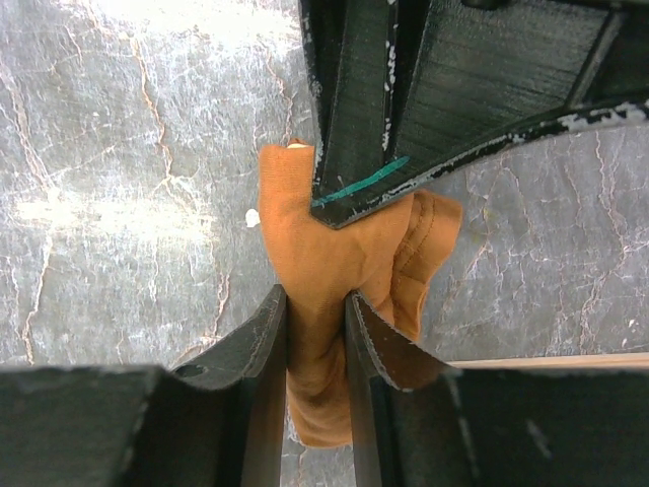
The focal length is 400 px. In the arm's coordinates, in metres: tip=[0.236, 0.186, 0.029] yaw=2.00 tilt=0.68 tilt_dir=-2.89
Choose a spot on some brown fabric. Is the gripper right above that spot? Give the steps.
Brown fabric: at (386, 256)
Where the gripper would land: (317, 299)
Error right in the picture: about 0.024 m
Error up in the picture: about 0.018 m
Picture right, in the arm's axes = (cos(yaw), sin(yaw)) = (cos(2.00), sin(2.00)) = (-0.416, 0.909)
Picture up, in the arm's axes = (-sin(yaw), cos(yaw)) = (-0.909, -0.416)
Move = error right * picture right + error up * picture up = 0.024 * (-0.416, 0.909) + 0.018 * (-0.909, -0.416) = (-0.026, 0.014) m
Goal = tip + move = (0.236, 0.186) + (-0.026, 0.014) = (0.210, 0.200) m
Length of the move = sqrt((-0.026)^2 + 0.014^2) = 0.030 m
Lined up (within 0.02 m)? 0.030 >= 0.02, so no
